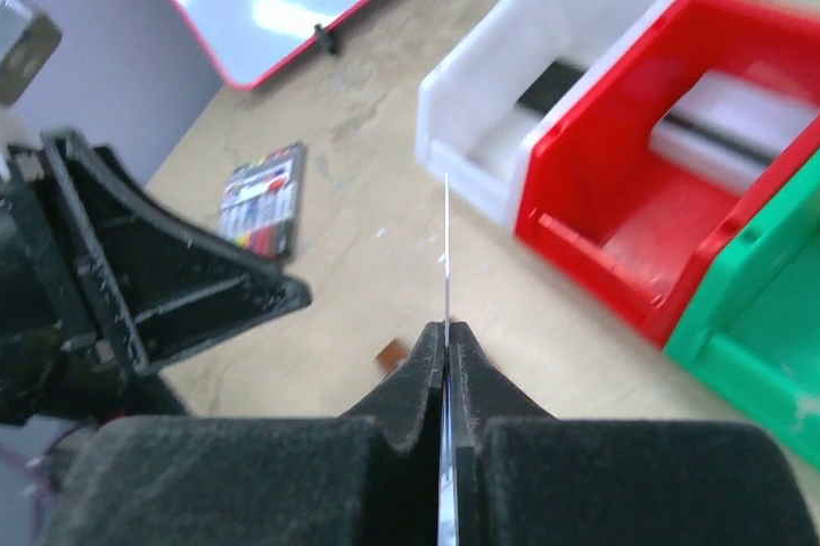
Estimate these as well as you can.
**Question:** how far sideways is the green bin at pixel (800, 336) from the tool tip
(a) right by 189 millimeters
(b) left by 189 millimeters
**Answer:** (a) right by 189 millimeters

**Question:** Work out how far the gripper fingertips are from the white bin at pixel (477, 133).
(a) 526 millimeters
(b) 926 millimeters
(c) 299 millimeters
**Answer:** (c) 299 millimeters

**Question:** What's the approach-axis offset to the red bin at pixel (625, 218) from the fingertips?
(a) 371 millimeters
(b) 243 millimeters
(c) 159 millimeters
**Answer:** (c) 159 millimeters

